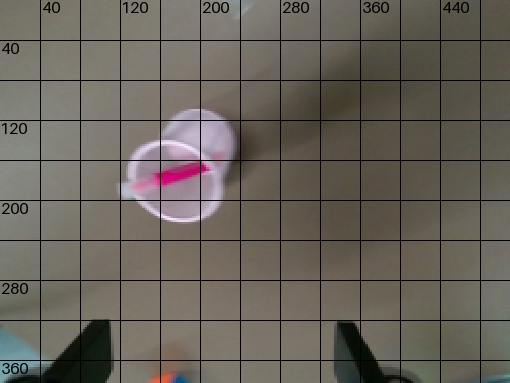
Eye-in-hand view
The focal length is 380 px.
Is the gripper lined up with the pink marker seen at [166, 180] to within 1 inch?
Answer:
no
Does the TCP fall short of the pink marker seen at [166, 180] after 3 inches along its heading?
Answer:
yes
